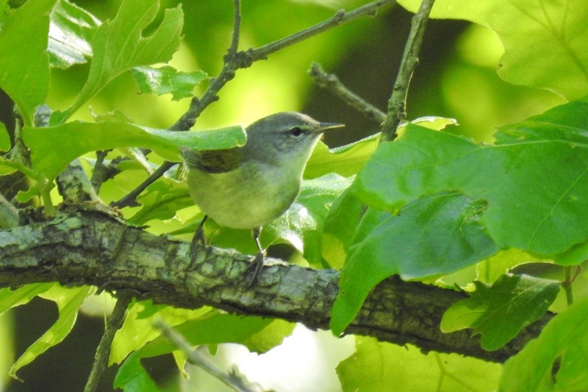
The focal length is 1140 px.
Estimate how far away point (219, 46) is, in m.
0.57
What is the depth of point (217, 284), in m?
0.32
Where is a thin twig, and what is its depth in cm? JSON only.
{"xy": [244, 63], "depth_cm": 37.0}
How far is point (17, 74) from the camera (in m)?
0.30
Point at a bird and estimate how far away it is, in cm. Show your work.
Position in the image: (253, 174)
Edges: (192, 240), (314, 120)
Apparent size = √((314 − 192)² + (240 − 120)²) = 171 px
True size ≈ 6.4 cm
Depth = focal length × true size / apparent size = 1140 × 6.4 / 171 = 42.7 cm
